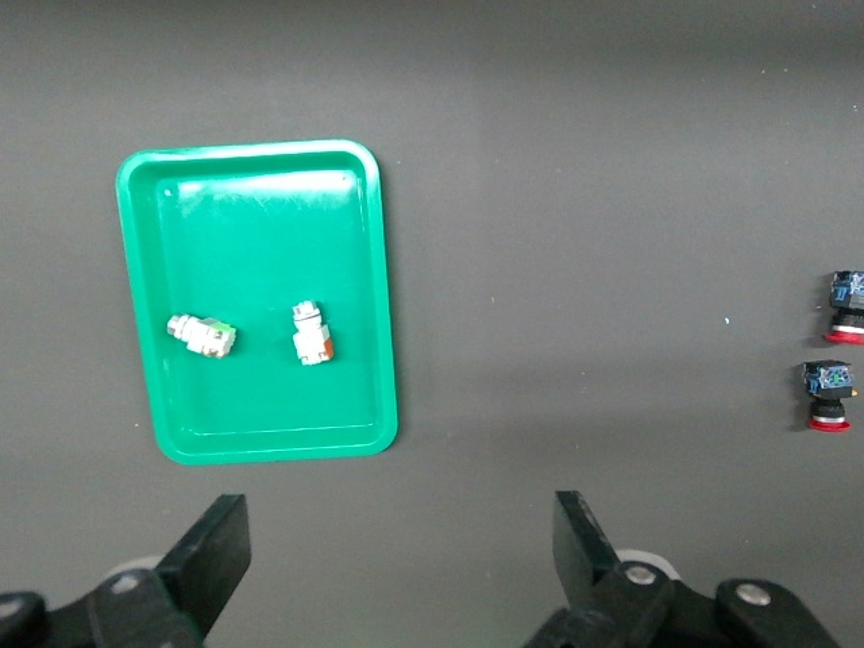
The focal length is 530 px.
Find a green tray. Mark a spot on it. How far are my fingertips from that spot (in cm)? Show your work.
Where the fingertips would meet: pixel (403, 527), depth ≈ 16.4 cm
Green tray: pixel (240, 232), depth ≈ 55.8 cm
Forward = object depth − fingertip depth = 55.8 − 16.4 = 39.4 cm
Right of the fingertips ≈ -19.8 cm
Down from the fingertips ≈ -16.6 cm
Straight-line distance = √(forward² + right² + down²) = √(39.4² + (-19.8)² + (-16.6)²) = 47.1 cm
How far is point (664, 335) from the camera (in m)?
0.583
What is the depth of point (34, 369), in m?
0.582
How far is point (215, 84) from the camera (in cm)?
53.2
